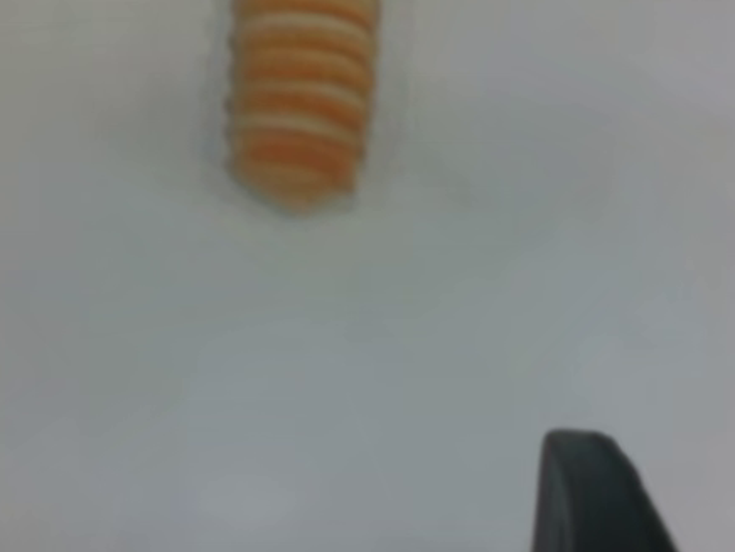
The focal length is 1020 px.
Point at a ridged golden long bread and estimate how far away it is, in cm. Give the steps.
Location: (300, 39)
Edge pixels: (232, 44), (375, 49)
Apparent span = √((375 - 232)² + (49 - 44)²) = 143 px
Actual span ≈ 6.1 cm
Distance from the camera = focal length × actual span / apparent span = 1020 × 6.1 / 143 = 43.5 cm
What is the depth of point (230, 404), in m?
0.422
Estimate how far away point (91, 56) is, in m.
0.471
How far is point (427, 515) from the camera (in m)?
0.408
